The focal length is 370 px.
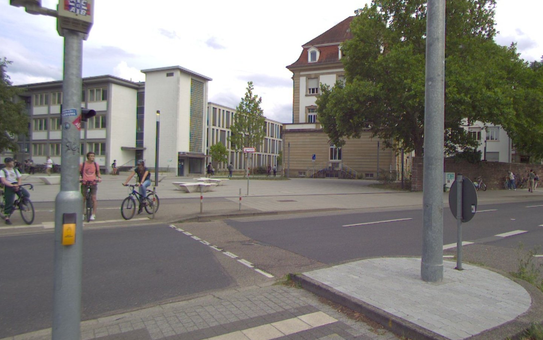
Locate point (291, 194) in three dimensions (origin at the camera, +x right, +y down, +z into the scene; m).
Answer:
(0.97, 1.13, 17.52)

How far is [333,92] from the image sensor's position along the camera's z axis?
25.9 metres

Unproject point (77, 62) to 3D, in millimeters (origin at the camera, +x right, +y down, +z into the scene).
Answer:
(-1269, -679, 2495)

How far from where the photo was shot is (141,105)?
4863 centimetres

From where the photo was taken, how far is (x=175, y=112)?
150ft

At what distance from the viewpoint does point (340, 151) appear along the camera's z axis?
4550cm

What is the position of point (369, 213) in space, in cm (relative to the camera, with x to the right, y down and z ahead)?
(331, 140, 1217)

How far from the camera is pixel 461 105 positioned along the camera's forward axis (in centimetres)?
2204

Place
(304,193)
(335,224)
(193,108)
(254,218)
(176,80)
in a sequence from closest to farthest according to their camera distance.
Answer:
(335,224), (254,218), (304,193), (176,80), (193,108)

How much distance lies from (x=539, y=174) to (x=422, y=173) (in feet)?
134

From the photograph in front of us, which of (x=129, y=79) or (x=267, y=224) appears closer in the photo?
(x=267, y=224)

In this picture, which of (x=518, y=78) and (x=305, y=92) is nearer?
(x=518, y=78)

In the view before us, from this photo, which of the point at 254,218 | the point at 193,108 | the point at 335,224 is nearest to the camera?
the point at 335,224

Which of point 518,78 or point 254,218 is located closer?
point 254,218

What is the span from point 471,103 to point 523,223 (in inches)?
598

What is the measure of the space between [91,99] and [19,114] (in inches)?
1131

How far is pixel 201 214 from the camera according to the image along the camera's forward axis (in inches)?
464

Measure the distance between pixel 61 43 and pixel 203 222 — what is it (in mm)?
7800

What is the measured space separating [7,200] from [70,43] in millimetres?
9622

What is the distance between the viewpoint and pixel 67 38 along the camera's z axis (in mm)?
2458

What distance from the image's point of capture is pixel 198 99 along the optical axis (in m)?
50.1

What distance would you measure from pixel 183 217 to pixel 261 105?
89.1 ft

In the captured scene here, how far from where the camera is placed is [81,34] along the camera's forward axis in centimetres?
255
